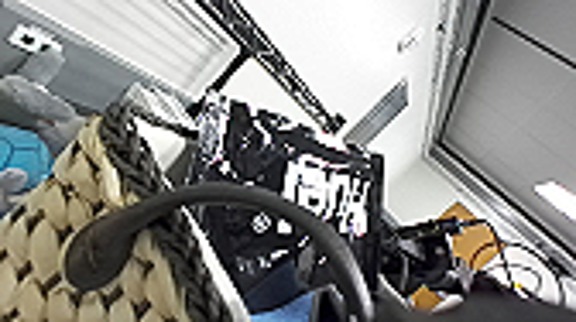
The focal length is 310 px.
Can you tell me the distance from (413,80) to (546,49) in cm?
61.1

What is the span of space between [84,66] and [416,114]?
88.02 inches

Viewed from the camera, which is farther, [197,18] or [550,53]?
[550,53]

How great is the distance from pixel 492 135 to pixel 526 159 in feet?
0.972

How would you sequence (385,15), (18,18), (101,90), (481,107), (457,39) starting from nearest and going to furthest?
(18,18) < (101,90) < (385,15) < (457,39) < (481,107)

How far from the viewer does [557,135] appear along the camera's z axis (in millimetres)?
1897

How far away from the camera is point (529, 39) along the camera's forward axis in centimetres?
152.2

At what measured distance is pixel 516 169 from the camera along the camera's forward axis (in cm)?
257.6

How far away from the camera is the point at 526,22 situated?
4.865 ft

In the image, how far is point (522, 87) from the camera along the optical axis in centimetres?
182.4

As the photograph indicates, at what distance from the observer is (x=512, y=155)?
2.453 meters

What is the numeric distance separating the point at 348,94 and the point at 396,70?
326 millimetres

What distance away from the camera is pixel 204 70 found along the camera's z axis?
80.1cm

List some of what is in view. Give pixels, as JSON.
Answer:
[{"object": "dark curved handle", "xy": [258, 200]}, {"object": "basket", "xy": [53, 248]}]

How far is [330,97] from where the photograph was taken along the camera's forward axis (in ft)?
4.425

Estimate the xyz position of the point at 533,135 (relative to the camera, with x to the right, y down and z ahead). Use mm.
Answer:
(1691, -233, 2071)

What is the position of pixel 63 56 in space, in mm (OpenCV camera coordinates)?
(-399, -205, 552)
